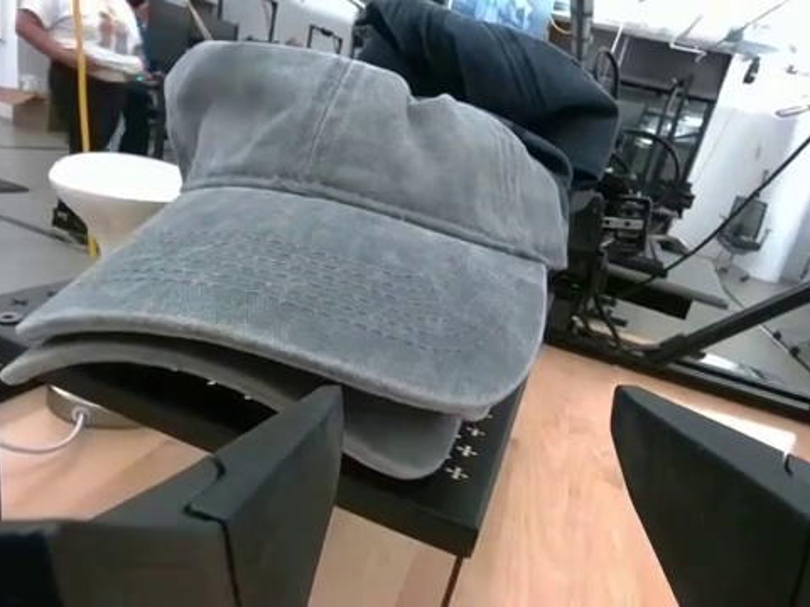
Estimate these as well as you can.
I want to know how far the grey hat at (346,255) is from the camera. Report lengths in millimetres.
Roughly 149 mm
how far left right up down to get on the grey hat at (346,255)
Report lengths in millimetres.
31 mm left, then 18 mm up
Before approaching the grey brim at (306,280), how far must I move horizontally and vertically to be lined up, in millimetres?
40 mm left, then 15 mm up
